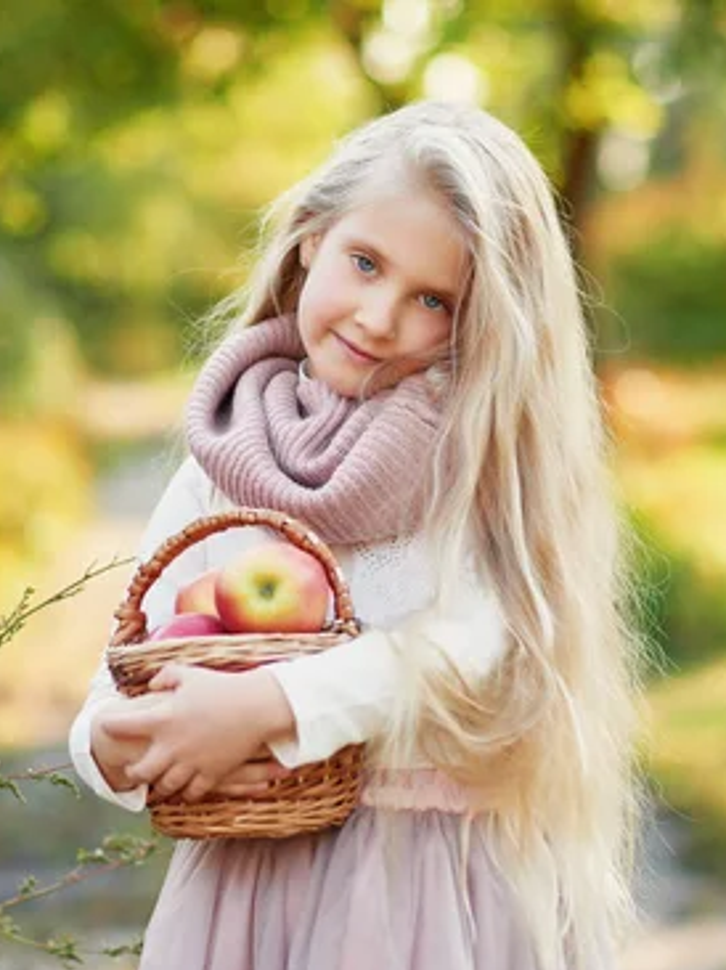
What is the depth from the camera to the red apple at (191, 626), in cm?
234.8
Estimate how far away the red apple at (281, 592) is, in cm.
228.1
